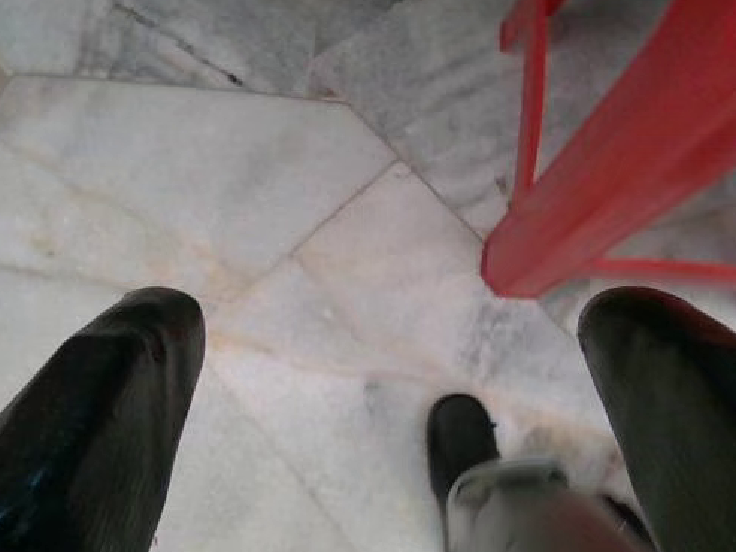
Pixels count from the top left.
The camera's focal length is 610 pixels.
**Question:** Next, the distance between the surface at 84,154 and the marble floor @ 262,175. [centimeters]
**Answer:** 21.2

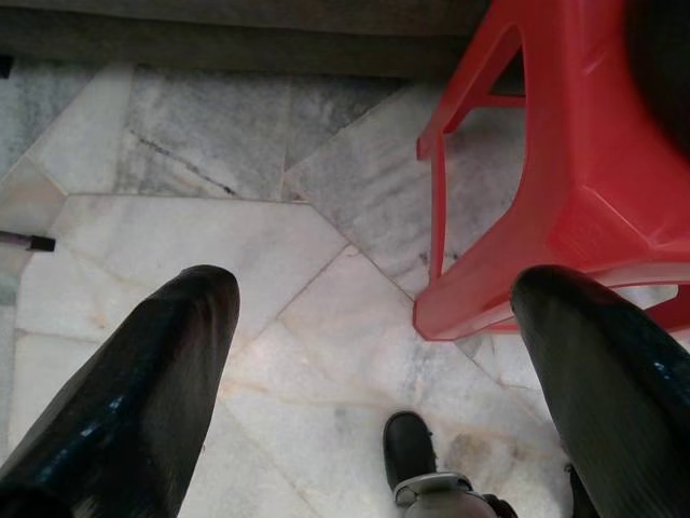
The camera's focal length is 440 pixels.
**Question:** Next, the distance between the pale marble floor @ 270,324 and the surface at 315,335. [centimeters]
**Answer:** 7.1

